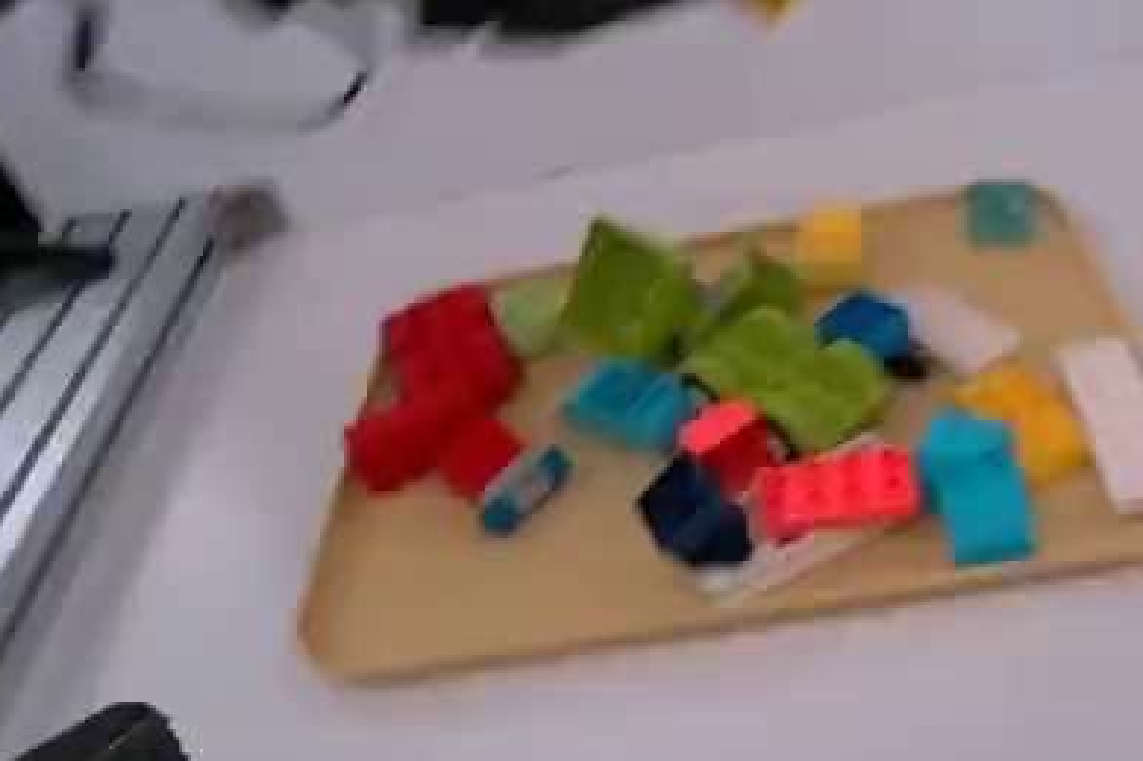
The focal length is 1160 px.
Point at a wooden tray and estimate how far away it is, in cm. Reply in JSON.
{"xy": [409, 597], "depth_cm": 49.9}
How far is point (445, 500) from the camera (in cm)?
54.1
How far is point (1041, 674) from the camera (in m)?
0.415
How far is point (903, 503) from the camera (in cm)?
45.4
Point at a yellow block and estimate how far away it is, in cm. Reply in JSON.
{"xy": [1050, 442], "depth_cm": 47.8}
